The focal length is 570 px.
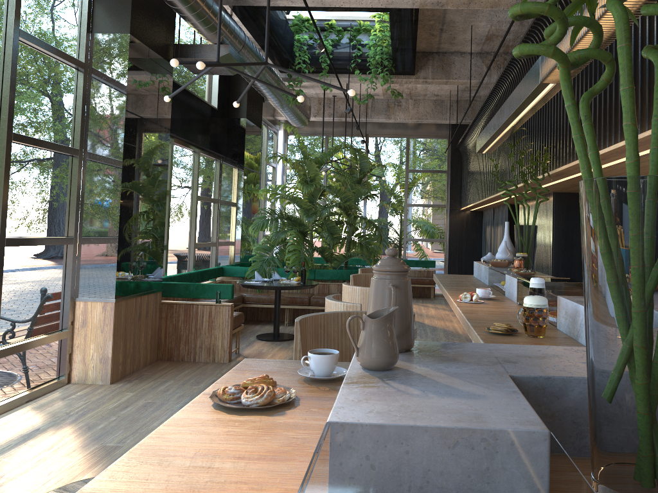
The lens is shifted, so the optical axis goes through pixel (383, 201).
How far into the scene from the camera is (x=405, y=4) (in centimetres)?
627

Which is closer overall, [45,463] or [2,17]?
[45,463]

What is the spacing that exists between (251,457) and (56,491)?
3.22ft

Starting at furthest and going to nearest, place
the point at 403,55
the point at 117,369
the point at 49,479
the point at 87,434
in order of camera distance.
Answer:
the point at 403,55
the point at 117,369
the point at 87,434
the point at 49,479

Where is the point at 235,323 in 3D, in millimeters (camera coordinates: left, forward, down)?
(1664, 6426, 1386)

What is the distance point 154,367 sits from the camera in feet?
19.4

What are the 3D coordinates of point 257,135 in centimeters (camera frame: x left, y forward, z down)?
(224, 1011, -116)

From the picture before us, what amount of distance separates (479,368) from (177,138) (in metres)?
7.12

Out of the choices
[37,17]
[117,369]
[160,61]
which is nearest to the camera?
[37,17]

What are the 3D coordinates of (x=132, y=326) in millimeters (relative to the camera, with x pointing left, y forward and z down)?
(2470, 5624, 1238)

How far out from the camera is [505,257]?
488 cm

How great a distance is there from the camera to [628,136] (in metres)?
0.89

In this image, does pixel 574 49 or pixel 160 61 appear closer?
pixel 574 49

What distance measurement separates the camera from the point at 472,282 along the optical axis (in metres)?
5.00

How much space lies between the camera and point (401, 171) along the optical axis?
1351 cm

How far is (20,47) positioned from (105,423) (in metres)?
3.00

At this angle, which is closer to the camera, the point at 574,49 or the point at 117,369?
the point at 574,49

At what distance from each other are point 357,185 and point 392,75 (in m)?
1.91

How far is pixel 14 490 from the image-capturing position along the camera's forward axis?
3.11 meters

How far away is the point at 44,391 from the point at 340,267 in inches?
228

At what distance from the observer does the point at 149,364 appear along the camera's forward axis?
6023 millimetres

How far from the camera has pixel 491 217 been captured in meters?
11.5

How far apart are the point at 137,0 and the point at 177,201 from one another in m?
2.97
